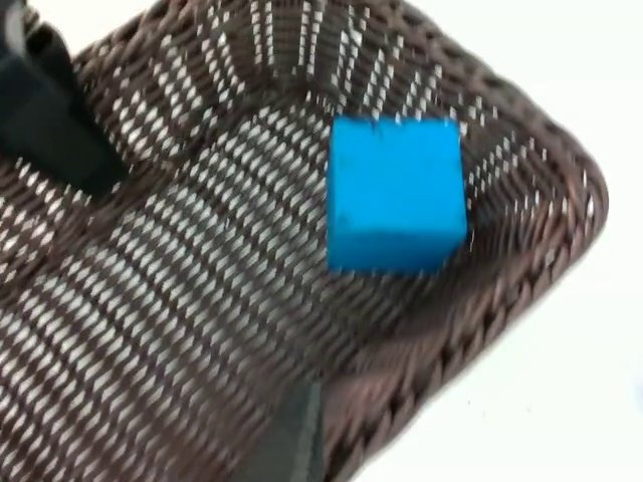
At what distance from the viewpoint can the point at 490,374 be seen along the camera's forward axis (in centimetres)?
39.4

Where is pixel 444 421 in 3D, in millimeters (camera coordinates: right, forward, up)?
(77, 382, -101)

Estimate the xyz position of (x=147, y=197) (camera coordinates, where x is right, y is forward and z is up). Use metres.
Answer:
(-0.110, 0.389, 0.039)

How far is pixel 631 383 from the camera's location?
39.3cm

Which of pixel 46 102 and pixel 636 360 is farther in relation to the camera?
pixel 636 360

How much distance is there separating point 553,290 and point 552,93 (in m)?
0.164

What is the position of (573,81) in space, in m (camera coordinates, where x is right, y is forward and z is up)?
(0.198, 0.485, 0.139)

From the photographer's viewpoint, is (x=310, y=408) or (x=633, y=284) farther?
(x=633, y=284)

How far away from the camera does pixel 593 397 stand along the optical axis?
38.9 cm

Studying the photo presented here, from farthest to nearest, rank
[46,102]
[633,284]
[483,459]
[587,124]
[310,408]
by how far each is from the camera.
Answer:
[587,124] > [633,284] > [483,459] > [46,102] > [310,408]

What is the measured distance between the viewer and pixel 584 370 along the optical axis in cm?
39.6

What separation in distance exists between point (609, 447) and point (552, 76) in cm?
28.1

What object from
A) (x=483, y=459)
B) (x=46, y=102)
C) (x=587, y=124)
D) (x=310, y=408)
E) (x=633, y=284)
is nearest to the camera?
(x=310, y=408)

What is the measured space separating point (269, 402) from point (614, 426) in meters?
0.215

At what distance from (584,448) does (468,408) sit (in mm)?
72

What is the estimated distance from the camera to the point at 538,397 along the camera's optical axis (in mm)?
388

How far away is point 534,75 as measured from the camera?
0.486 metres

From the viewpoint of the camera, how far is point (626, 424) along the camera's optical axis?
383 mm

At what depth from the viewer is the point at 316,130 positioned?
1.347 feet

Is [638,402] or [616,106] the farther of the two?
[616,106]

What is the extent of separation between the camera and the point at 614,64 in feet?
1.616

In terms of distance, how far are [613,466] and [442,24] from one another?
1.158ft

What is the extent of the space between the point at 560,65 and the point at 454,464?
0.322m
